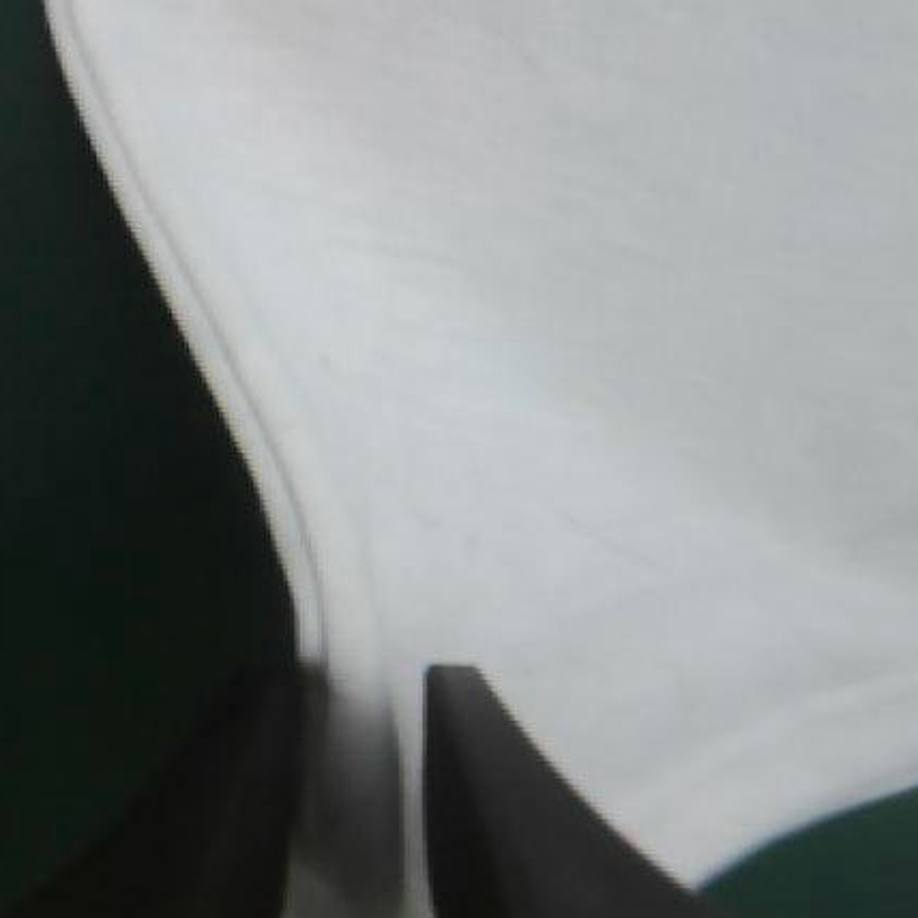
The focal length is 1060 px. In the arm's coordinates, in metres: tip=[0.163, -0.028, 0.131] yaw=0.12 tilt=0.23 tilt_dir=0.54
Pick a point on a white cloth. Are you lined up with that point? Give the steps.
White cloth: pixel (618, 322)
Where the gripper would land: (297, 580)
Offset right in the image ≈ 0.056 m
Offset up in the image ≈ 0.037 m
Image right, in the arm's axes = (cos(yaw), sin(yaw)) = (cos(0.12), sin(0.12)) = (0.993, 0.120)
Image up, in the arm's axes = (-sin(yaw), cos(yaw)) = (-0.120, 0.993)
Move = offset right × image right + offset up × image up = 0.056 × (0.993, 0.120) + 0.037 × (-0.120, 0.993) = (0.051, 0.043) m
New position = tip + move = (0.163, -0.028) + (0.051, 0.043) = (0.214, 0.015) m
Length of the move = √(0.051² + 0.043²) = 0.067 m
Lined up (within 0.02 m)? 0.067 ≥ 0.02, so no
